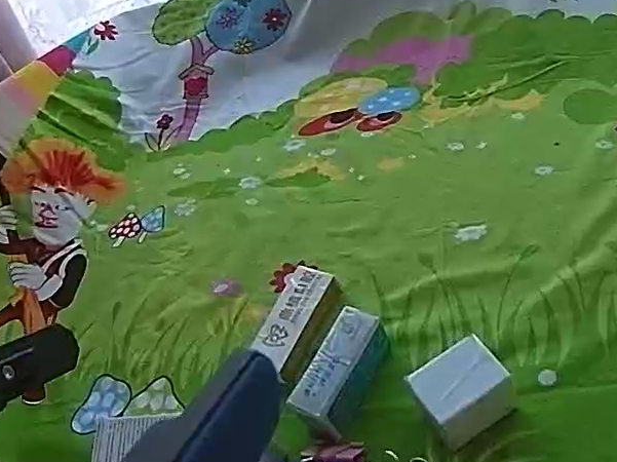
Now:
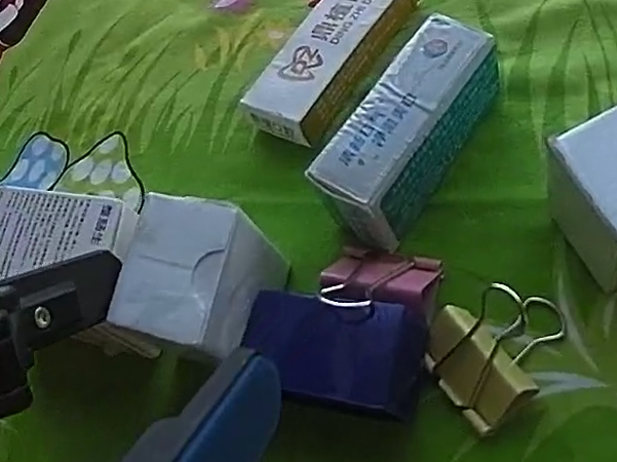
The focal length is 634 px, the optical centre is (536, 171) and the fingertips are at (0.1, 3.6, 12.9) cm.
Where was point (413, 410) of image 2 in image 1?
out of view
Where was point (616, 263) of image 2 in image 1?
[448, 437]
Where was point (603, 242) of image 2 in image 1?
[438, 427]
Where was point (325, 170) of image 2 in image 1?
[297, 400]
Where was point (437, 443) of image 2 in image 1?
out of view
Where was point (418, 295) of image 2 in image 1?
[352, 459]
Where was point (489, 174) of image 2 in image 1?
[387, 392]
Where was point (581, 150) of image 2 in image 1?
[419, 382]
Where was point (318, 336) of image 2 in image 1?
out of view
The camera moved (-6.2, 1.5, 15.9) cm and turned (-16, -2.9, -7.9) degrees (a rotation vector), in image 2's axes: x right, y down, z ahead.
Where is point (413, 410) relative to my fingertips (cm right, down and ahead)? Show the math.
In image 1: out of view, so can't triangulate
Depth ≈ 16.0 cm
Right of the camera ≈ -3.3 cm
Down from the camera ≈ 6.5 cm
From the fingertips = (right, down, depth) − fingertips = (-3.3, 6.5, 16.0) − (0.1, 3.6, 12.9) = (-3.4, 2.9, 3.1) cm
Between the fingers? no
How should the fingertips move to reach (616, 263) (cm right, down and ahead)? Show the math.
In image 1: (448, 437)
Lens distortion: too large to triangulate
Depth ≈ 16.2 cm
Right of the camera = (x − centre x) × depth / focal length = (616 − 536) × 16.2 / 634 = 2.0 cm
Down from the camera = (y − centre y) × depth / focal length = (263 − 171) × 16.2 / 634 = 2.4 cm
From the fingertips = (right, down, depth) − fingertips = (2.0, 2.4, 16.2) − (0.1, 3.6, 12.9) = (1.9, -1.2, 3.3) cm
Between the fingers? no
